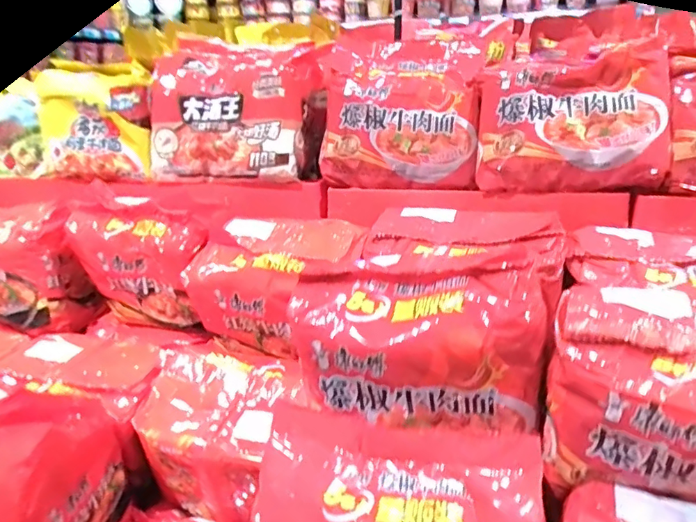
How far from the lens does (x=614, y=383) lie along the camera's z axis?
0.33m

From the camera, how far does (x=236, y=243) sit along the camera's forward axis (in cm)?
57.7

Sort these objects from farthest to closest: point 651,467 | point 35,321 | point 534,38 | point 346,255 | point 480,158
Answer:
point 534,38
point 35,321
point 480,158
point 346,255
point 651,467

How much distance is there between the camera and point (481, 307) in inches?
14.60

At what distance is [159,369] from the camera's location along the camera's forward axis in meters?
0.56

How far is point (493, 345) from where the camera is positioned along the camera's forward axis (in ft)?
1.18

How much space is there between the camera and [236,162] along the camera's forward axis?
2.170ft

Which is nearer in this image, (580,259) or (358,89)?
(580,259)

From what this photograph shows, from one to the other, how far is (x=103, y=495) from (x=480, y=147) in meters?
0.53

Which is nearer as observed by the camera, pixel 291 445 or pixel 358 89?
pixel 291 445

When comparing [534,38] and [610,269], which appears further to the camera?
[534,38]

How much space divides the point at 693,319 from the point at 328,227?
1.182 ft

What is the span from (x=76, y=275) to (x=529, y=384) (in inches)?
24.14

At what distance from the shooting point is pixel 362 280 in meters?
0.43

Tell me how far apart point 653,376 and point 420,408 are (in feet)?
0.53

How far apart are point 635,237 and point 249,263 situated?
15.85 inches

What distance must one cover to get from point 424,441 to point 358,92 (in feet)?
1.38

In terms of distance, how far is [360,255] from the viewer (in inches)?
21.43

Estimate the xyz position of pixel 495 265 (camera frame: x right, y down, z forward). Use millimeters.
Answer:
(110, 3, 383)

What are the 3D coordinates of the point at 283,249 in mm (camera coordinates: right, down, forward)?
(-69, -12, 549)

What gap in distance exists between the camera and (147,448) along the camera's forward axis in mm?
515

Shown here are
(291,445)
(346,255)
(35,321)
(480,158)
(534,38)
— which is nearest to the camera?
(291,445)

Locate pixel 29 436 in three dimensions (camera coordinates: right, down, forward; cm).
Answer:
(-25.9, 14.3, 41.6)
